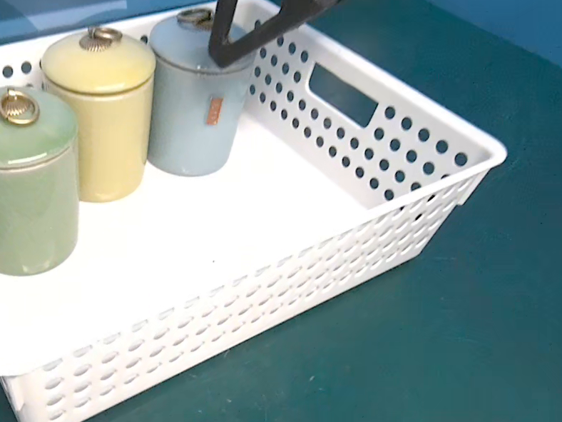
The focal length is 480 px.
Distance of the green canister at (13, 180) from the lens? Approx. 23.8 centimeters
From the camera's point of view, is the basket at (221, 323) or the yellow canister at (97, 115) farther away? The yellow canister
whether pixel (217, 113) is farther from the viewer than pixel (283, 14) Yes
What is the distance between the camera and pixel (22, 178)? Approx. 23.9 centimeters
How far does pixel (32, 34) lie from the point of view of this shot? Approx. 53.5 centimeters
what depth is pixel (227, 79) at Approx. 37.3 centimeters
I'd like the distance from the camera to pixel (257, 310). Approx. 27.5 centimeters
